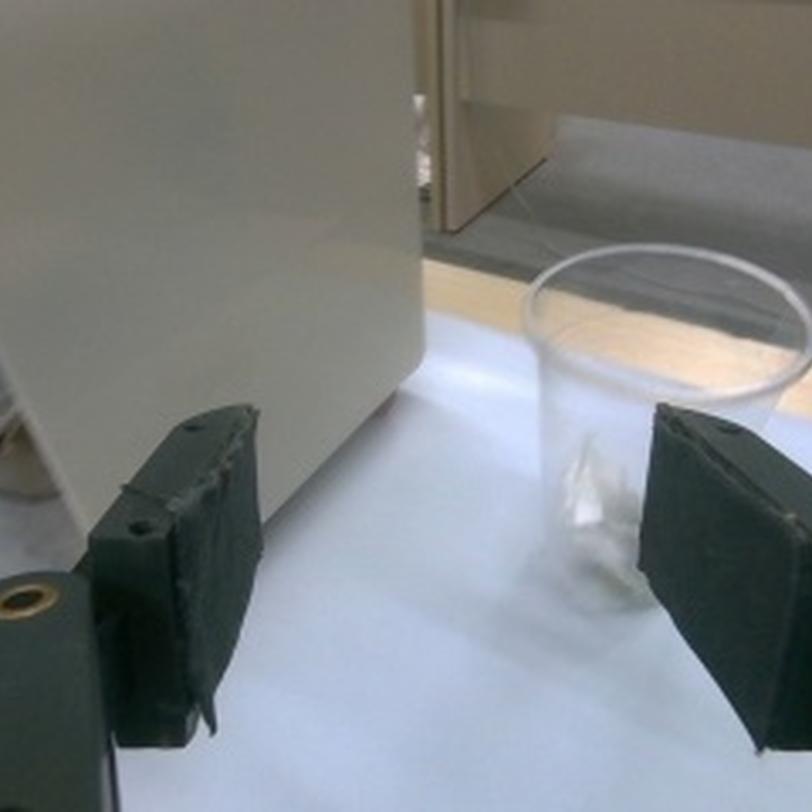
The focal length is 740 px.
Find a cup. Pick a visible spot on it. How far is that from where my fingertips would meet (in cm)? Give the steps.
Where the fingertips would meet: pixel (442, 448), depth ≈ 11.2 cm
Cup: pixel (671, 326), depth ≈ 21.0 cm
Forward = object depth − fingertip depth = 21.0 − 11.2 = 9.8 cm
Right of the fingertips ≈ 7.3 cm
Down from the fingertips ≈ -2.9 cm
Straight-line distance = √(forward² + right² + down²) = √(9.8² + 7.3² + (-2.9)²) = 12.6 cm
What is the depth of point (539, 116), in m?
1.973
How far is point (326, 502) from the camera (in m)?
0.271
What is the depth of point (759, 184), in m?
1.911
